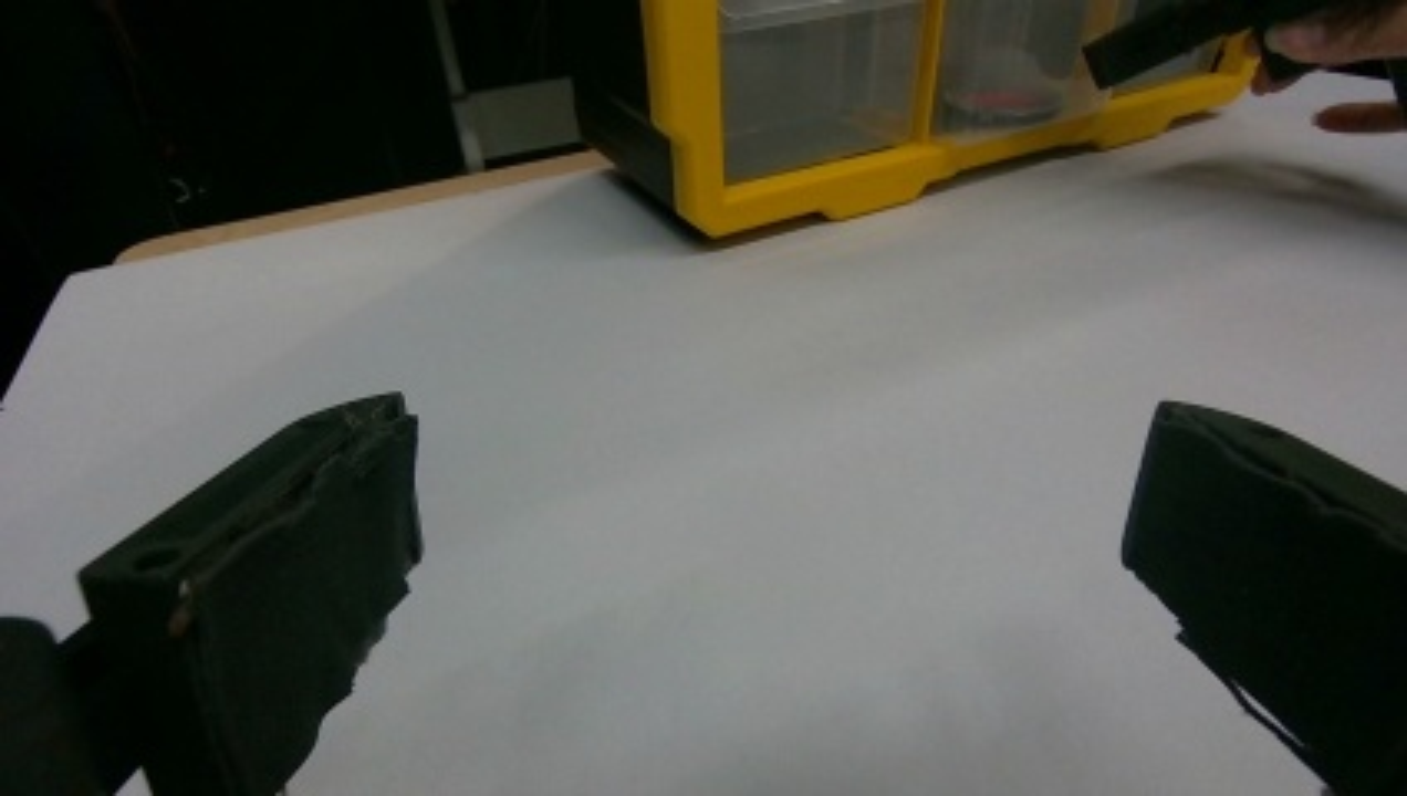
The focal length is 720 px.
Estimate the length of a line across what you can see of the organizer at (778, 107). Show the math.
Actual size ≈ 35.7 cm
Edges: (579, 117), (1179, 117)
Size in the image = 1179 − 579 = 600 px
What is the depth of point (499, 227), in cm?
37.0
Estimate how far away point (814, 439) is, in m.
0.223
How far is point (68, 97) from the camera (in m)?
1.005
